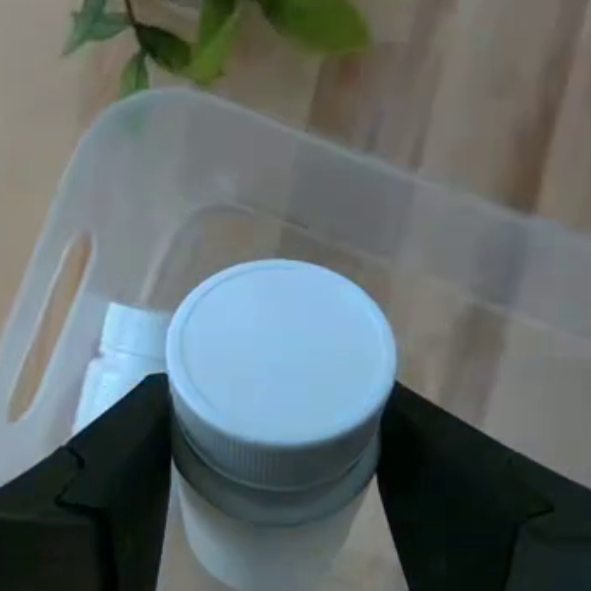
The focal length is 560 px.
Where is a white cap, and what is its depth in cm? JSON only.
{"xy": [281, 350], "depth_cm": 8.4}
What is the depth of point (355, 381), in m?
0.082
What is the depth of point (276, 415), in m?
0.078
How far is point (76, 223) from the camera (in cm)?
21.4
